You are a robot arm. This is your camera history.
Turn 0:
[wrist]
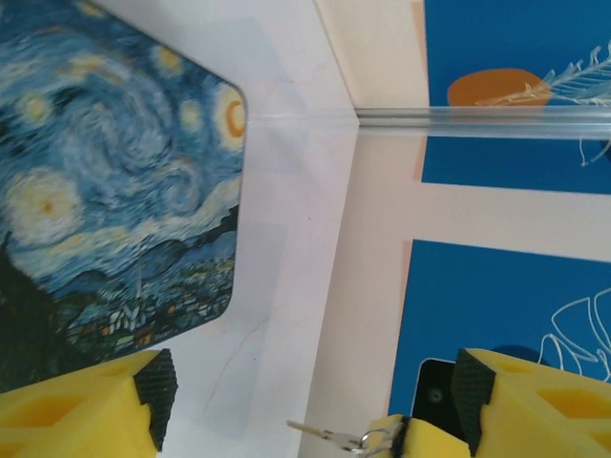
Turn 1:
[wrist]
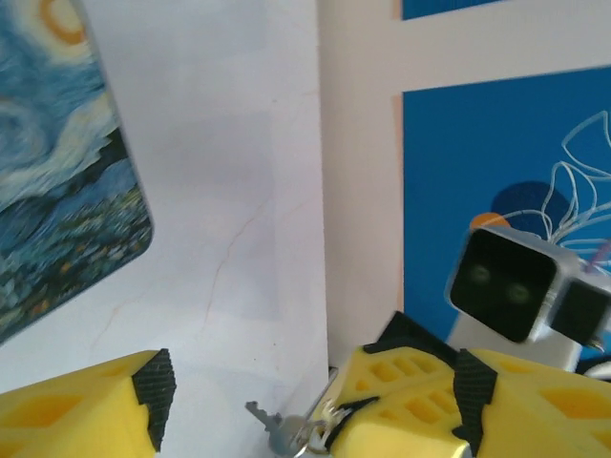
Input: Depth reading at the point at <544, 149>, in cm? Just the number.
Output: 54.3
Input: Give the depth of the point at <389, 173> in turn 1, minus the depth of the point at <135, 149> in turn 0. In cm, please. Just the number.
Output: 49.4
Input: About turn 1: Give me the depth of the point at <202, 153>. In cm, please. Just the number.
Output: 35.6
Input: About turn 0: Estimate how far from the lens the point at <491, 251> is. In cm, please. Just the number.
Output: 64.2
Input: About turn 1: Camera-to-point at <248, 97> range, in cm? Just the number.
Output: 42.7
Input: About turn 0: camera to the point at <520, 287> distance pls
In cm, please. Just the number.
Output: 61.1
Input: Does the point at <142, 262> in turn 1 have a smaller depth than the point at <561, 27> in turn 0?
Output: Yes.
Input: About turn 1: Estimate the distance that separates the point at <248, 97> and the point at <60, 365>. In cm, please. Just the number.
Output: 31.7
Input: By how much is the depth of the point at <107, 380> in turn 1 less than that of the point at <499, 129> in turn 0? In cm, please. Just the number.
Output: 61.1
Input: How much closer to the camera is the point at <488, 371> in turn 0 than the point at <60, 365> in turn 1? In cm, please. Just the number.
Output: 15.7
